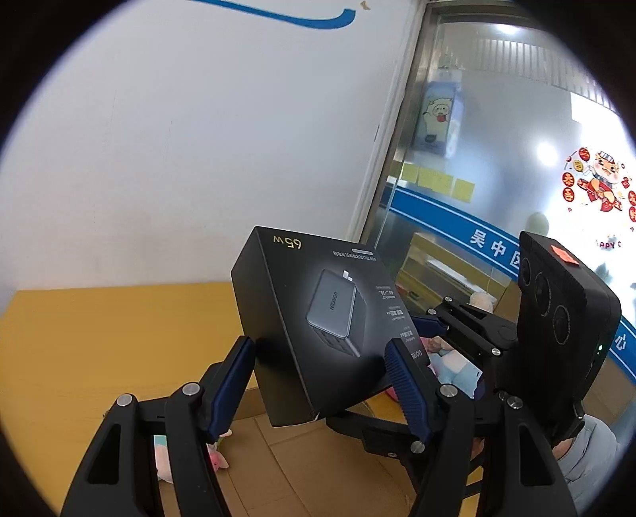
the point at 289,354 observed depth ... 0.097 m
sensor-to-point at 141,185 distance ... 0.491 m
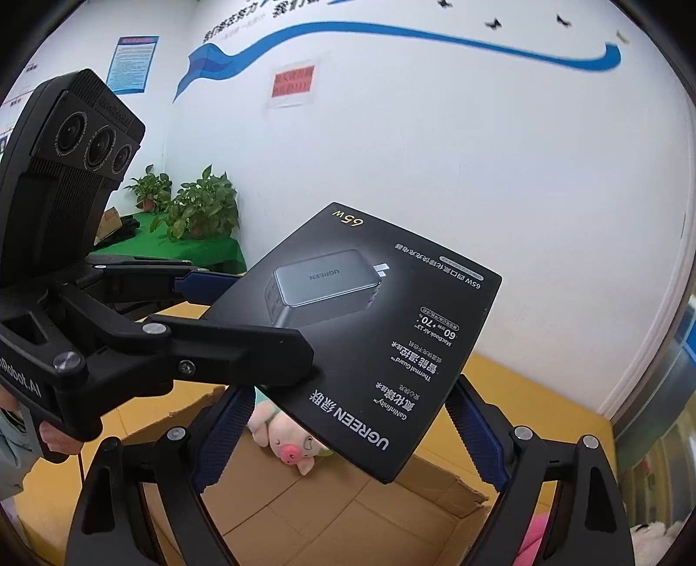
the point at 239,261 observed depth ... 1.228 m
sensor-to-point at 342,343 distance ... 0.090 m
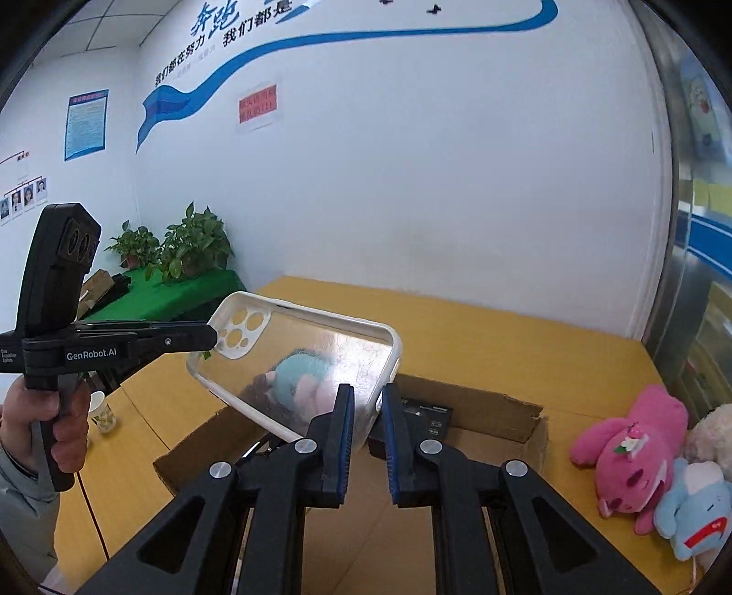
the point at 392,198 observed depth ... 0.787 m
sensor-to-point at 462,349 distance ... 0.616 m
